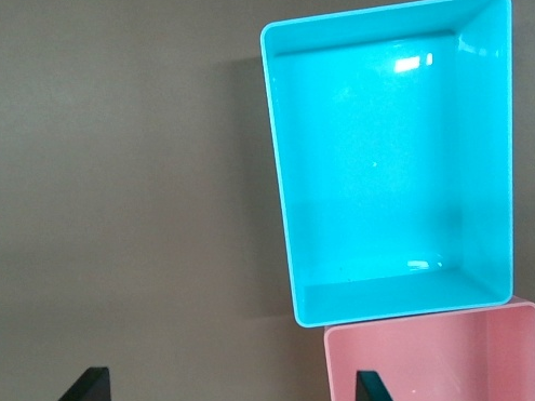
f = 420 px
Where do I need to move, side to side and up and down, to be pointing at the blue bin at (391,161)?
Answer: Right 176 mm, then up 100 mm.
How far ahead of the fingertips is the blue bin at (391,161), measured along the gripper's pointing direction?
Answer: 377 mm.
